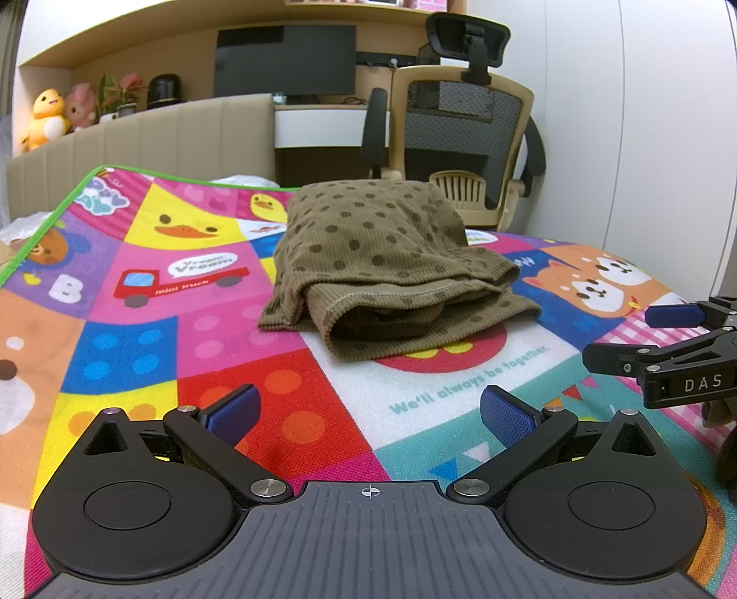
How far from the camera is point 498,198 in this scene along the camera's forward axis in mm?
1075

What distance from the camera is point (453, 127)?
37.63 inches

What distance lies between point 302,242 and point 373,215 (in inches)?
2.72

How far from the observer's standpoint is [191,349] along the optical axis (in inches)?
9.21

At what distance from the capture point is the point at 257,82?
4.337 feet

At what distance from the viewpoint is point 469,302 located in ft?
0.952

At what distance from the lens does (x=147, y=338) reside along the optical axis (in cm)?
24.2

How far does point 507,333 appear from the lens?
267mm

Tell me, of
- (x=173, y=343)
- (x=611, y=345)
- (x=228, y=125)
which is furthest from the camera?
(x=228, y=125)

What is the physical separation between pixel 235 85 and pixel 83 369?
1.607 meters

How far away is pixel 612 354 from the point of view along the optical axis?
0.161 m

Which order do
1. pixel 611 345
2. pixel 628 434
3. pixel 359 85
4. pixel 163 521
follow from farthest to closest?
pixel 359 85, pixel 611 345, pixel 628 434, pixel 163 521

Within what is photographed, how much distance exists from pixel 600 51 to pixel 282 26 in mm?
1414

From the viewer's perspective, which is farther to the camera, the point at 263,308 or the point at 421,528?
the point at 263,308

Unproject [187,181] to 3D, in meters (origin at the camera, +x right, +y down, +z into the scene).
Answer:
(-0.361, -0.247, 0.593)

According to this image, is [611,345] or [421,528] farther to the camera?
[611,345]

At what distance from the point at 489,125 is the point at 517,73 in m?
0.373

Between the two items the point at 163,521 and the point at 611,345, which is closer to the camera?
the point at 163,521

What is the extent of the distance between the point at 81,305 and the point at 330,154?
4.493 ft

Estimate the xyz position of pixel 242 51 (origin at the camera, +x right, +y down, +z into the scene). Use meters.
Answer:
(-0.604, -1.221, 1.254)

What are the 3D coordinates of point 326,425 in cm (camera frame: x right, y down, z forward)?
(-2.3, 6.5, 17.7)

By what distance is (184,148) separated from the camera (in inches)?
42.42

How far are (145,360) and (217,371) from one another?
65mm
